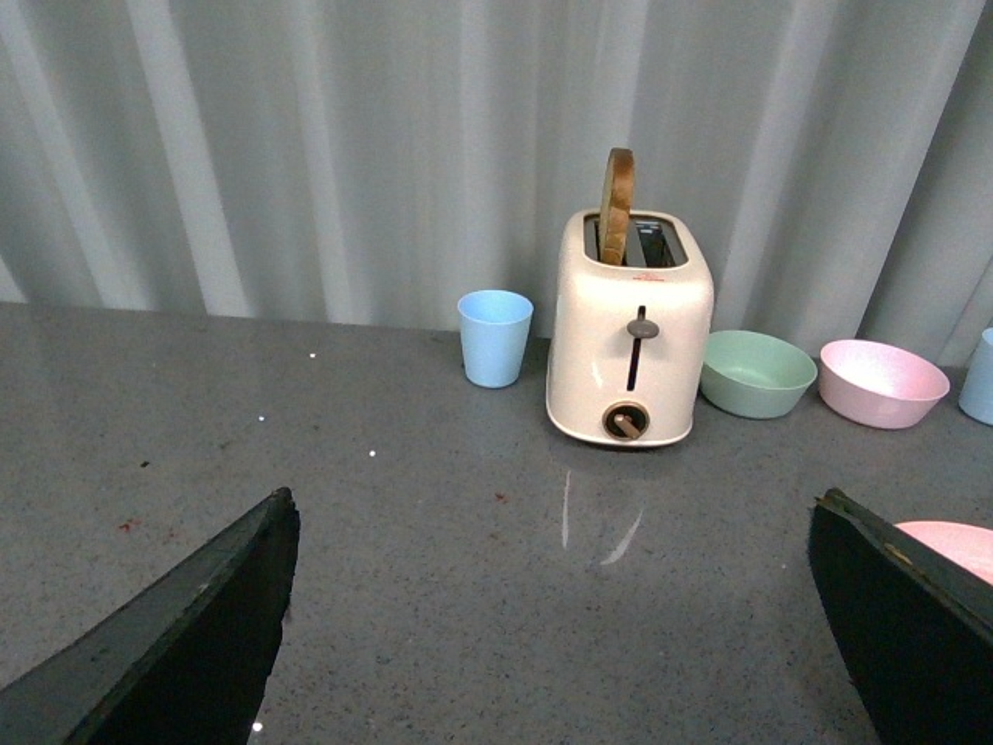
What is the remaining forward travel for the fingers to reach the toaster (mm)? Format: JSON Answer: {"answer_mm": 360}
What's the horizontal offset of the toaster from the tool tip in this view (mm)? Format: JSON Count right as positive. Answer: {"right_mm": 97}
